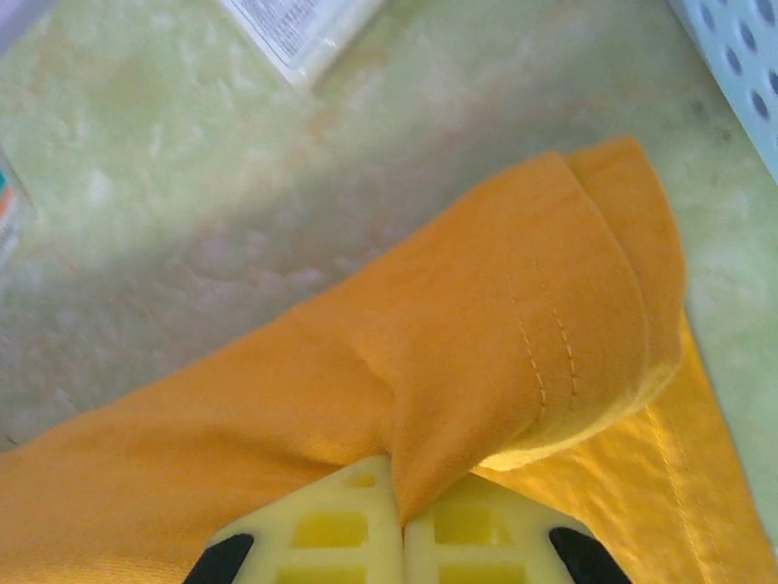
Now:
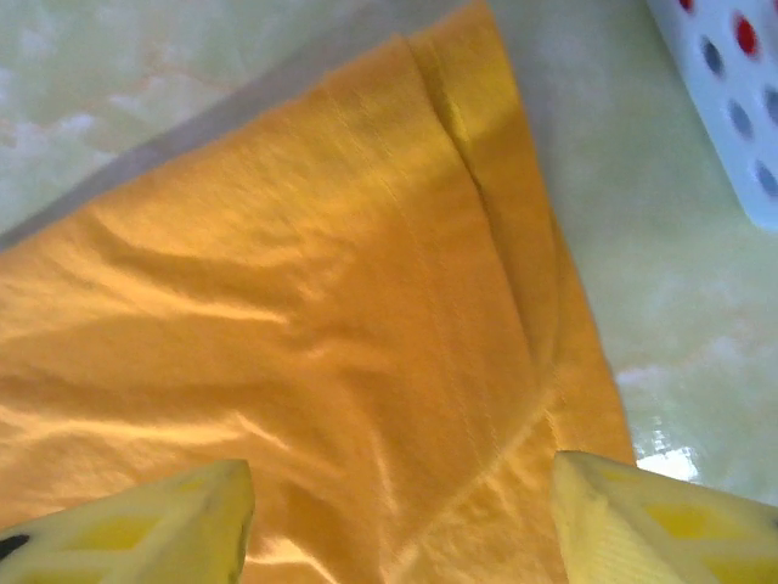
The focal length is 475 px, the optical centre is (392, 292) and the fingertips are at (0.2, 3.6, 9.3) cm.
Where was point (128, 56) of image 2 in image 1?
[355, 232]
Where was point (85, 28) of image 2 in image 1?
[326, 210]
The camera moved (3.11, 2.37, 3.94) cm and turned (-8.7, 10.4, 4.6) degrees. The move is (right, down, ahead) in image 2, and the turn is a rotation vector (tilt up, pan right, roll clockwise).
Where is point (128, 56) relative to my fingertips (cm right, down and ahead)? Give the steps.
Match in image 1: (355, 232)
Lens distortion: small
Without the rotation = (355, 232) rotated by (8.7, -10.4, -4.6) degrees = (255, 160)
Shift in x = 255 - 128 = 127 px
Pixels from centre = 255 - 392 = -137 px
Depth = (focal length * move right - pixels from centre * move ahead) / shift = (475 * 3.11 - (-137) * 3.94) / 127 = (1477.25 - (-539.78)) / 127 = 2017.03 / 127 = 15.9 cm
Right of the camera ≈ -9.0 cm
Down from the camera ≈ -8.0 cm
From the fingertips = (right, down, depth) - fingertips = (-9.0, -8.0, 15.9) - (0.2, 3.6, 9.3) = (-9.2, -11.6, 6.6) cm
Is that point where the fingertips would close? no
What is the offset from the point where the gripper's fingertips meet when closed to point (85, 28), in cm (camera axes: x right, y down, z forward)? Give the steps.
Match in image 1: (326, 210)
Lens distortion: small
Without the rotation = (326, 210) rotated by (8.7, -10.4, -4.6) degrees = (220, 137)
Shift in x = 220 - 85 = 135 px
Pixels from centre = 220 - 392 = -172 px
Depth = (focal length * move right - pixels from centre * move ahead) / shift = (475 * 3.11 - (-172) * 3.94) / 135 = (1477.25 - (-677.68)) / 135 = 2154.93 / 135 = 16.0 cm
Right of the camera ≈ -10.5 cm
Down from the camera ≈ -9.0 cm
From the fingertips = (right, down, depth) - fingertips = (-10.5, -9.0, 16.0) - (0.2, 3.6, 9.3) = (-10.7, -12.6, 6.7) cm
Is that point where the fingertips would close? no
